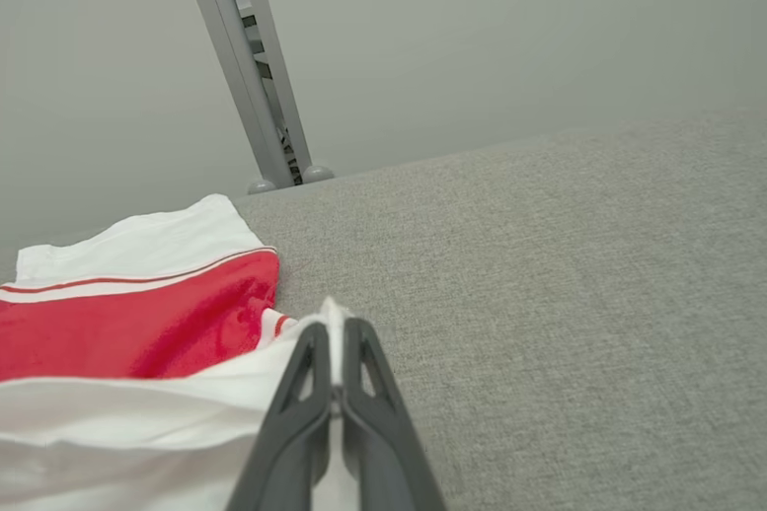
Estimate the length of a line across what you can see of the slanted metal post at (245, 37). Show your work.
Actual size ≈ 6.8 cm
Endpoints: (214, 48), (275, 28)
Size in the image = √((275 − 214)² + (48 − 28)²) = 64 px
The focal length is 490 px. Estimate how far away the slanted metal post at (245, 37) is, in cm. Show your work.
Depth = focal length × actual size / size in the image = 490 × 6.8 / 64 = 52.1 cm
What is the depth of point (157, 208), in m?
0.63
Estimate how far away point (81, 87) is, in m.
0.53
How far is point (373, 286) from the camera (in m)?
0.21
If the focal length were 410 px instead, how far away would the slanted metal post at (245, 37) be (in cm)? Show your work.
Depth = focal length × actual size / size in the image = 410 × 6.8 / 64 = 43.6 cm
